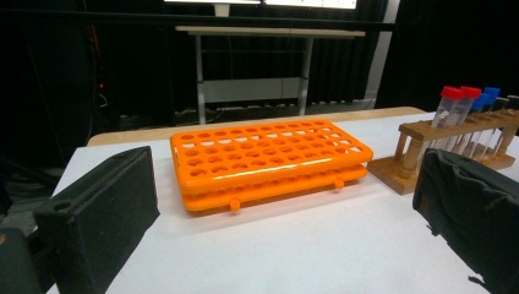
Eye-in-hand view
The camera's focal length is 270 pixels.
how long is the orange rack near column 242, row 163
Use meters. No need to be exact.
0.24 meters
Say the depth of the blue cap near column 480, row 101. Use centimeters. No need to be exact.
34 centimeters
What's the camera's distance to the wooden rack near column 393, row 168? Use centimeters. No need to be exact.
37 centimeters
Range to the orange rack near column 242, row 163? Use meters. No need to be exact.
0.30 meters
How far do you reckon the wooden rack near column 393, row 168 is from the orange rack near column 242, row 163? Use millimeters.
218 millimeters
